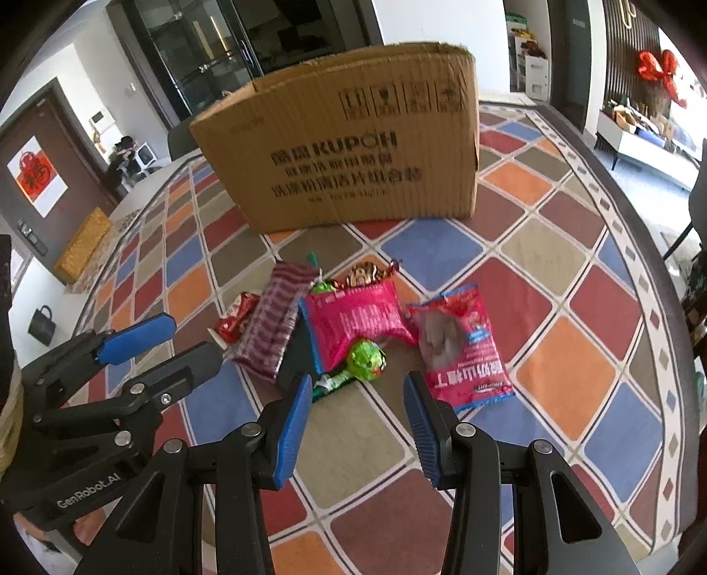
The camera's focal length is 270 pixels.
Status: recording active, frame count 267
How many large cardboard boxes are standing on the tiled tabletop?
One box
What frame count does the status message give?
267 frames
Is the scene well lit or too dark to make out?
The scene is well lit and the table is easy to make out.
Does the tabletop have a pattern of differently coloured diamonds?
Yes, the tabletop is covered in diamonds of different colours.
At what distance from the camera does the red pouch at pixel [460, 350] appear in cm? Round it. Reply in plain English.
From the viewpoint of this photo, the red pouch at pixel [460, 350] is 15 centimeters away.
